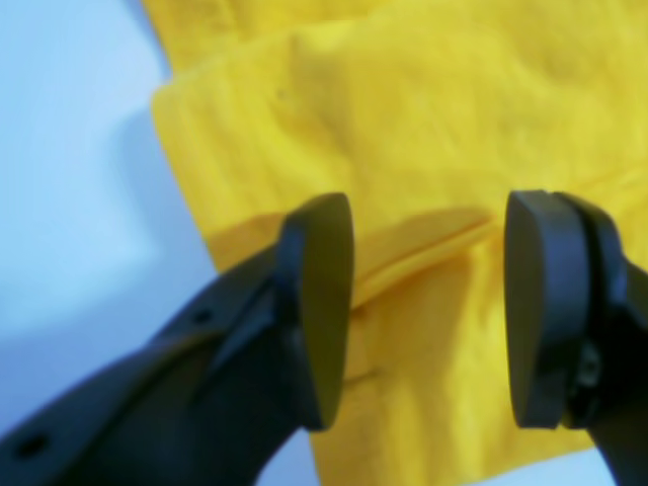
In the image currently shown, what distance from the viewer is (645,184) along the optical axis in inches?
4.52

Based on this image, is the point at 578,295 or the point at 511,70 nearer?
the point at 578,295

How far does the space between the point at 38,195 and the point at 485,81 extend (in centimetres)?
13.5

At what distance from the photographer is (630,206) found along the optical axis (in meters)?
0.117

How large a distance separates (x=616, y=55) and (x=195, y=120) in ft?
0.320

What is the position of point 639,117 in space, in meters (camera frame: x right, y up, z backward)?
(0.069, 0.028, -0.111)

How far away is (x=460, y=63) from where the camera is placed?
0.120 meters

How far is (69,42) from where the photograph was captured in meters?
0.166

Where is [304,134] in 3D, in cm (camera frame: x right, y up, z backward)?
(-0.4, 2.6, -13.6)

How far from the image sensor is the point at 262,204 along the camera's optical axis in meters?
0.141

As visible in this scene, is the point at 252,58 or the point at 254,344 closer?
the point at 254,344

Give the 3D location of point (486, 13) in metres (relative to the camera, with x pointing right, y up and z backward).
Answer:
(0.035, 0.050, -0.116)

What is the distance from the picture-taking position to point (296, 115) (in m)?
0.135

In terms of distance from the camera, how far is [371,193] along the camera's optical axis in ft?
0.435

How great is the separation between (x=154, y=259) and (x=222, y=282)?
8.0 cm

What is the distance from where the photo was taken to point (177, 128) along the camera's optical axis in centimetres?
14.3

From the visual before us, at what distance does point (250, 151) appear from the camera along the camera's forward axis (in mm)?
139

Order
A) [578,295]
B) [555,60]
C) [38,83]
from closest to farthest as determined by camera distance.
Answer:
[578,295] < [555,60] < [38,83]

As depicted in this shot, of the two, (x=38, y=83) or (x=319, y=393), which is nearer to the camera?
(x=319, y=393)

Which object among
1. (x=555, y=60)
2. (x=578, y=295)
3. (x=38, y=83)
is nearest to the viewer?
(x=578, y=295)

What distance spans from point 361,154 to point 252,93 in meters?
0.029

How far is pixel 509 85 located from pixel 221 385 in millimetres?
86

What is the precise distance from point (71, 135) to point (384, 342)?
0.348ft
